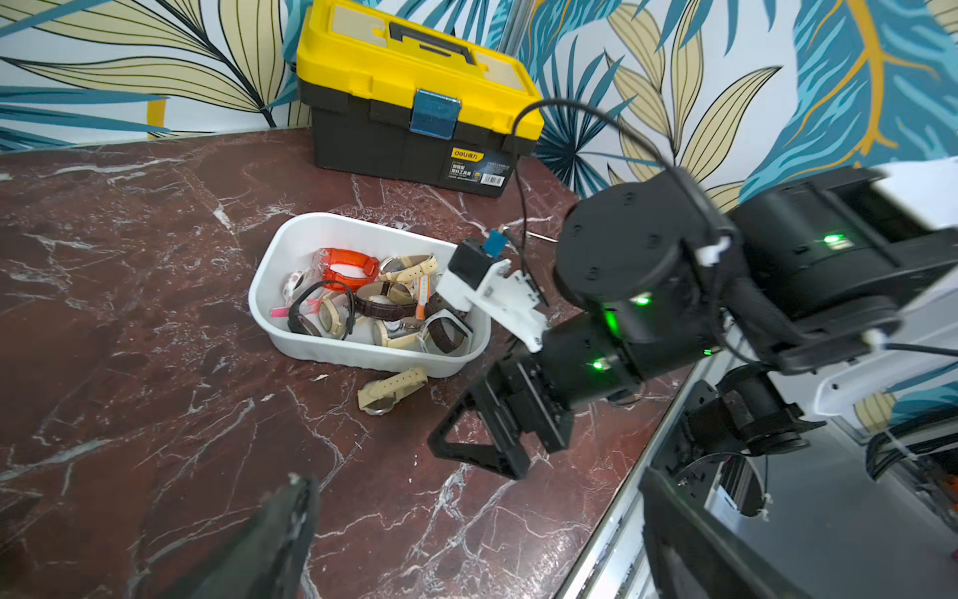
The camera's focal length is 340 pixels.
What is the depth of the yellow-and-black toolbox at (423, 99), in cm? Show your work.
Physical size ~ 34.7 cm
Edges: (299, 76), (542, 121)
Apparent size = sqrt((542 - 299)**2 + (121 - 76)**2) = 247 px
Depth = focal length * physical size / apparent size = 340 * 34.7 / 247 = 47.8 cm
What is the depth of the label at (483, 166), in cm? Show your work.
Physical size ~ 11.0 cm
Edges: (449, 161), (509, 171)
Apparent size = sqrt((509 - 449)**2 + (171 - 161)**2) = 61 px
Depth = focal length * physical size / apparent size = 340 * 11.0 / 61 = 61.3 cm
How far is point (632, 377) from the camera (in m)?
0.21
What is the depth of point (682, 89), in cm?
60.3
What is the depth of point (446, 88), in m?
0.47
